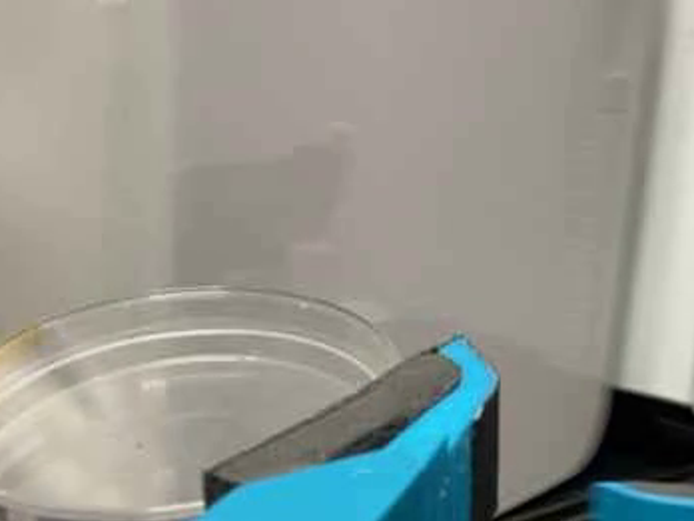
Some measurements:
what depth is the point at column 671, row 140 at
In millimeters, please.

Approximately 446 mm.

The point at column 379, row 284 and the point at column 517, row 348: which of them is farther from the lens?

The point at column 517, row 348.

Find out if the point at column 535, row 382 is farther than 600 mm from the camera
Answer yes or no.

No.

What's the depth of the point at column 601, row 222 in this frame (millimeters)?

Approximately 426 mm.

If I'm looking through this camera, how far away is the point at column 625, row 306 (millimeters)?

Approximately 473 mm.

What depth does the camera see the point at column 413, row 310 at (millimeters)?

Approximately 356 mm.

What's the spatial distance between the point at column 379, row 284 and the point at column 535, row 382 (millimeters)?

Approximately 116 mm.

